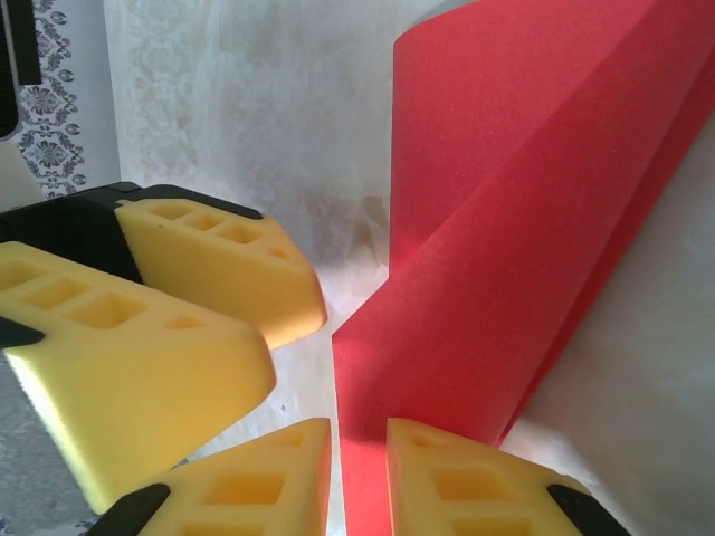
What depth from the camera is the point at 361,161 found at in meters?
0.134

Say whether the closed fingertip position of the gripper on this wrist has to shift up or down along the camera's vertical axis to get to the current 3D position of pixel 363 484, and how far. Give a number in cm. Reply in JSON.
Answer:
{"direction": "down", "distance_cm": 1.9}

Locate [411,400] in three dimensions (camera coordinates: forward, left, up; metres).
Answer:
(0.096, -0.012, -0.028)

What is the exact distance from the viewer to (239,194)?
0.713 ft

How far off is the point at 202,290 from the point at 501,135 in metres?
0.075

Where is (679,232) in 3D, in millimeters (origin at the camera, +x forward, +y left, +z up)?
(69, -51, 6)

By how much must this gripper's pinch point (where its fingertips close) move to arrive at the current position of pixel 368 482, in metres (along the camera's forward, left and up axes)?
(0.018, -0.002, -0.018)

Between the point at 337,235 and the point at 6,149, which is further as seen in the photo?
the point at 337,235

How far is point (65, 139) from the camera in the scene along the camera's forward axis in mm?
508

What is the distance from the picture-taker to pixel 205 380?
70mm

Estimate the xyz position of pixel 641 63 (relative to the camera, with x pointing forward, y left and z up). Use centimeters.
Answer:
(6.5, -4.3, 3.2)

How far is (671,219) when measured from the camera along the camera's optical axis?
70 millimetres

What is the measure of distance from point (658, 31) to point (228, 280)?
90mm

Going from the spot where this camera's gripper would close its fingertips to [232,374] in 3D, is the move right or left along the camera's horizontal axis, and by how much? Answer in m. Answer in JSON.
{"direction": "left", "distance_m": 0.021}

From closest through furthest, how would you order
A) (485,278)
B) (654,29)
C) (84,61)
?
(654,29) < (485,278) < (84,61)

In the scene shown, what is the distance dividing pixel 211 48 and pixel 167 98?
10.2 centimetres

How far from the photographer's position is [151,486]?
63mm

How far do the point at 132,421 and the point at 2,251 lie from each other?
5.2 cm

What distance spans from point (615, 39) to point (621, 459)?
0.073m

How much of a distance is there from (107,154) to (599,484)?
59.5cm

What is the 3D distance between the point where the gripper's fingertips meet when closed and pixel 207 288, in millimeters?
49

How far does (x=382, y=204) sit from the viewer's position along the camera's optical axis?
5.05 inches

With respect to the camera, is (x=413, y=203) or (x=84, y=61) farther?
(x=84, y=61)

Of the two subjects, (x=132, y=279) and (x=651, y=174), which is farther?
(x=132, y=279)

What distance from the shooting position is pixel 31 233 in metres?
0.106

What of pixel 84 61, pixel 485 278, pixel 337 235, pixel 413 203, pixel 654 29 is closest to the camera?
pixel 654 29

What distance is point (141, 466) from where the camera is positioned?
0.210ft
